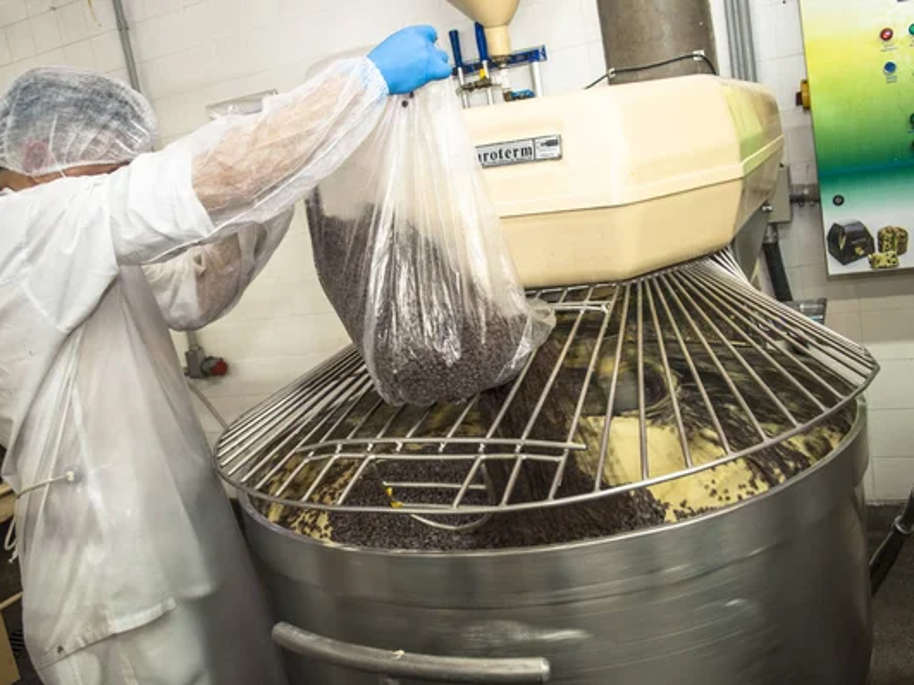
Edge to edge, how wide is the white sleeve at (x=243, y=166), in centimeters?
Something like 17.5 centimeters.
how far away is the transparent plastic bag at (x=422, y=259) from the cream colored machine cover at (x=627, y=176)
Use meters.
I'd say 0.326 meters.
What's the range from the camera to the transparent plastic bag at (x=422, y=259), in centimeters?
It's roughly 192.5 centimeters from the lens.
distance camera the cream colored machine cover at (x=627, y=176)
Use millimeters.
It's roughly 1844 millimeters from the lens.
